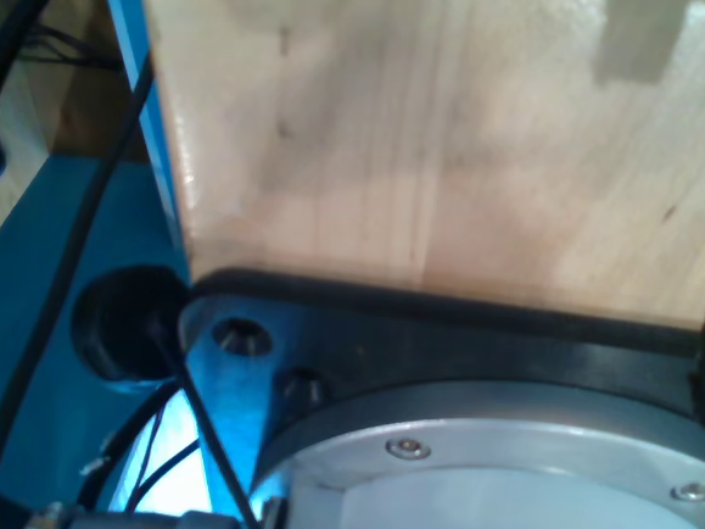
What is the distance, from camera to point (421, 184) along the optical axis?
0.378ft

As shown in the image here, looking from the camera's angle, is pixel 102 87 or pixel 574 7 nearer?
pixel 574 7

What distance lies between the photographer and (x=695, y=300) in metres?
0.126

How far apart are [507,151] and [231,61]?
41 mm

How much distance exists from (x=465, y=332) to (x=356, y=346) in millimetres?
21

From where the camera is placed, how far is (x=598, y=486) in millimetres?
137

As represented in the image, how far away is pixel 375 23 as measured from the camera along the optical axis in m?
0.097

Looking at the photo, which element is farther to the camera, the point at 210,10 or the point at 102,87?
the point at 102,87

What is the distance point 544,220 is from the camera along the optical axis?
117 mm

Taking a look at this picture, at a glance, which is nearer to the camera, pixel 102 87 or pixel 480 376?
pixel 480 376

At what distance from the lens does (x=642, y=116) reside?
0.102m

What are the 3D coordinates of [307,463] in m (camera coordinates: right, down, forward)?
(-0.009, 0.040, 0.149)

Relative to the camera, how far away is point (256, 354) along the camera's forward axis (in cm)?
14.3

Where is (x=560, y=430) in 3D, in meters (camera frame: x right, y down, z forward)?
(0.036, 0.029, 0.130)

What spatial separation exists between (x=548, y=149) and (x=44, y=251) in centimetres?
117.4

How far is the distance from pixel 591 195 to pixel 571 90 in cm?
1.9

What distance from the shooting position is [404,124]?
0.108 m

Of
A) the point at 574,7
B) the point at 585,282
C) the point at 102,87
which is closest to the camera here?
the point at 574,7

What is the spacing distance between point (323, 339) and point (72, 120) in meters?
1.283

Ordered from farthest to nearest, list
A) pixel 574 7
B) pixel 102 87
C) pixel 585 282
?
1. pixel 102 87
2. pixel 585 282
3. pixel 574 7

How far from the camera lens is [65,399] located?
98.3 cm

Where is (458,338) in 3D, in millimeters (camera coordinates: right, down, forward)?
(19, 13, 131)

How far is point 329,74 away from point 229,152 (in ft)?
0.072
